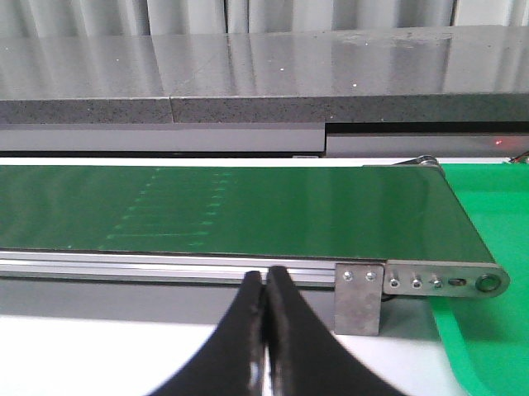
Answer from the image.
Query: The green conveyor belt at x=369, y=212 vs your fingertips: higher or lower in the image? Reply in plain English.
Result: In the image, the green conveyor belt at x=369, y=212 appears higher than the fingertips.
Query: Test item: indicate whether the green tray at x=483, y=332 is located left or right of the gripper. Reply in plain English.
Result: I'd say right.
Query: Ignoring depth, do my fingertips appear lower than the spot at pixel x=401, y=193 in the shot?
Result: Yes.
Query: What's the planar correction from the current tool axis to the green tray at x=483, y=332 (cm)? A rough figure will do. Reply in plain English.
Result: The sideways and vertical offset from the gripper's axis to the green tray at x=483, y=332 is 16 centimeters to the right and 14 centimeters down.
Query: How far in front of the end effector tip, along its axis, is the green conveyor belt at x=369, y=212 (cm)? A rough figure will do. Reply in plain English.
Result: About 22 centimeters.
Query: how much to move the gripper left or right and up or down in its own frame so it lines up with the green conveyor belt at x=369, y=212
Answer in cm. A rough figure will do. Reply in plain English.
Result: Shift 9 centimeters to the right and 7 centimeters down.
